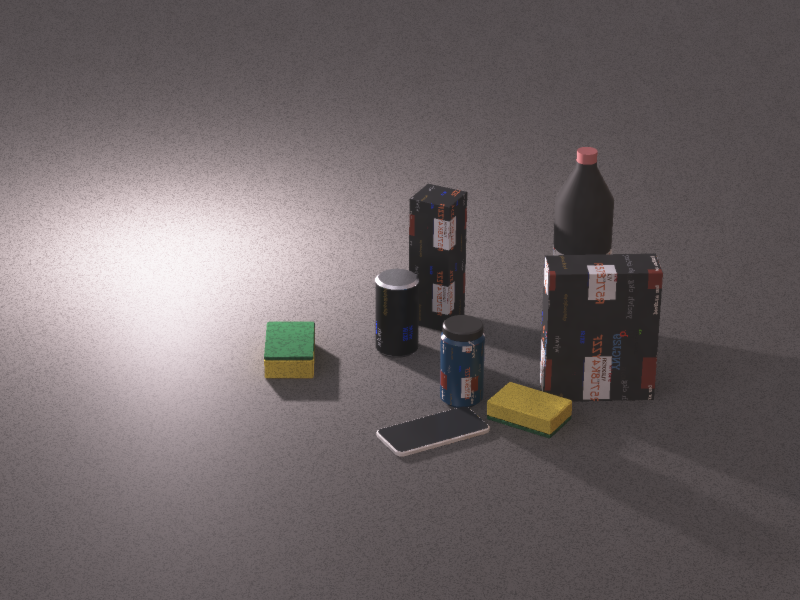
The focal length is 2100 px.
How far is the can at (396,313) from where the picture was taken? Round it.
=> I'd say 3.1 m.
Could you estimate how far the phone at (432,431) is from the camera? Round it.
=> About 3.0 m.
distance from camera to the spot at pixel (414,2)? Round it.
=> Roughly 4.6 m.
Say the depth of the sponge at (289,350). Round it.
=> I'd estimate 3.1 m.
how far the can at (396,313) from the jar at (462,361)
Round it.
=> The distance is about 0.2 m.
